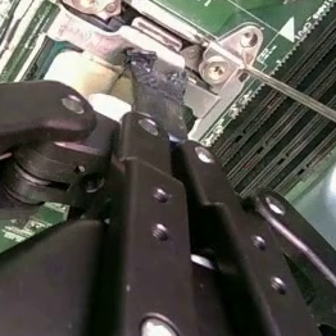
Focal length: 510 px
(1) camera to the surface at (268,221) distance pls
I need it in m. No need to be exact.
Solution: 0.12m, roughly.
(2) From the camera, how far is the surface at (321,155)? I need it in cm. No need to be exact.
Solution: 19cm from the camera.
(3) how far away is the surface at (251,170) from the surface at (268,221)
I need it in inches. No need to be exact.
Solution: They're about 3in apart.
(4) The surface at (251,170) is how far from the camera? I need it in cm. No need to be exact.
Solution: It's roughly 19cm from the lens.
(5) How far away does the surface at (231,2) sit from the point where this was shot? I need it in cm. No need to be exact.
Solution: The depth is 15cm.
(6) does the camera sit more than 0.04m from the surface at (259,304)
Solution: Yes
